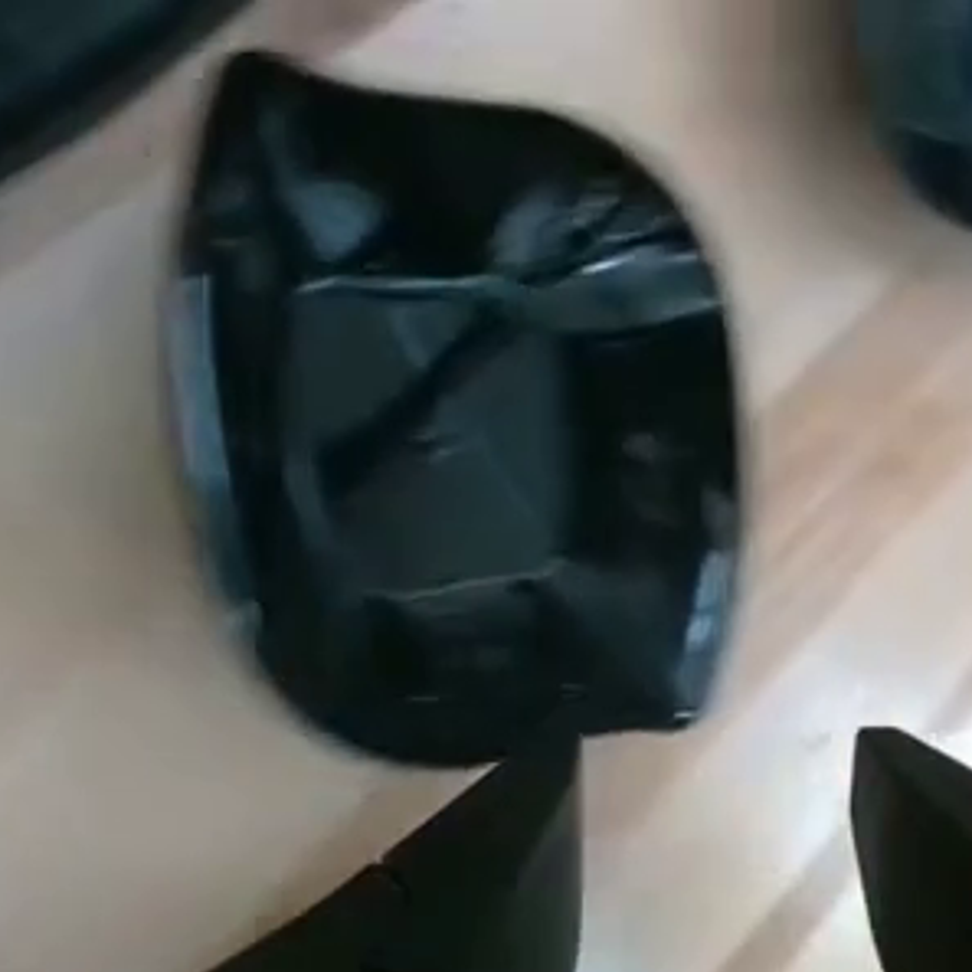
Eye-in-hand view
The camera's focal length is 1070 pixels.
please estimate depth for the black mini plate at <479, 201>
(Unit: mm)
144 millimeters
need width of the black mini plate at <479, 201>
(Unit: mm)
78 millimeters
